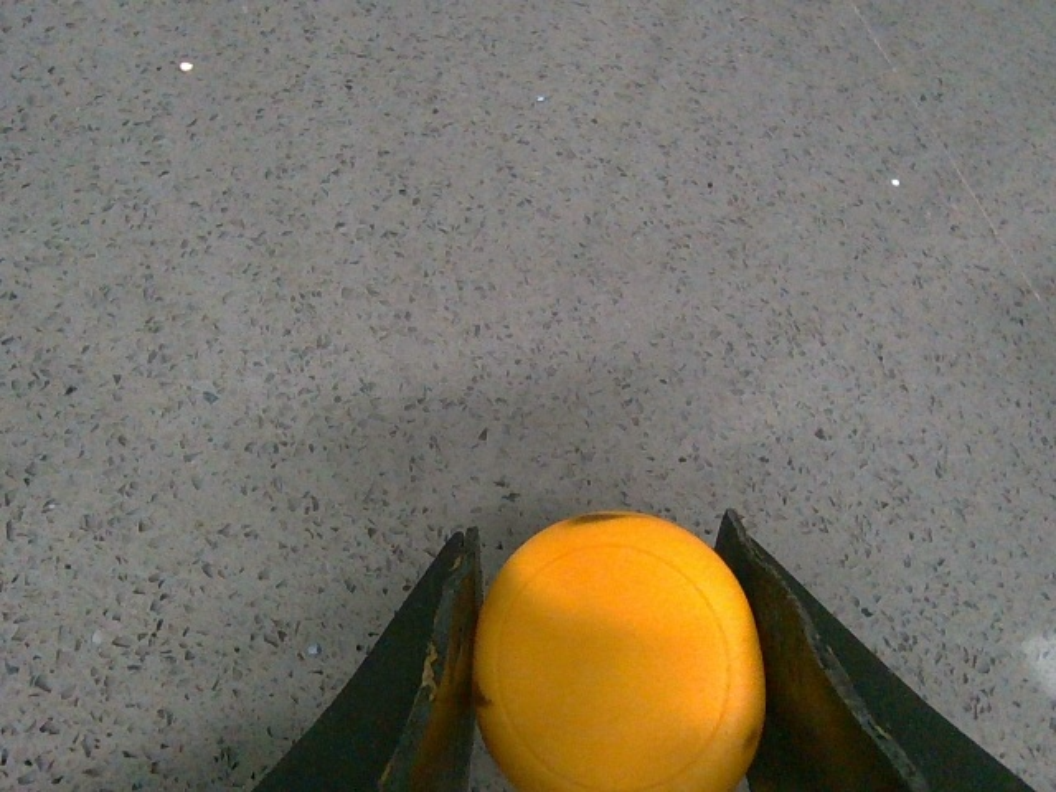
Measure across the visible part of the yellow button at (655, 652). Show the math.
Physical size ≈ 3.3 cm
Edge pixels: (476, 652), (759, 652)
Size in pixels = 759 − 476 = 283 px
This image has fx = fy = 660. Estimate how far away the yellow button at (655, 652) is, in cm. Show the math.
Depth = focal length × physical size ÷ size in pixels = 660 × 3.3 ÷ 283 = 7.7 cm
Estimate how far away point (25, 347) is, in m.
0.160
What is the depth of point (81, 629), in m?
0.137
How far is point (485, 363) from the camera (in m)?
0.180
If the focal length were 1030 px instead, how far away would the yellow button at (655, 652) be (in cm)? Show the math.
Depth = focal length × physical size ÷ size in pixels = 1030 × 3.3 ÷ 283 = 12.0 cm
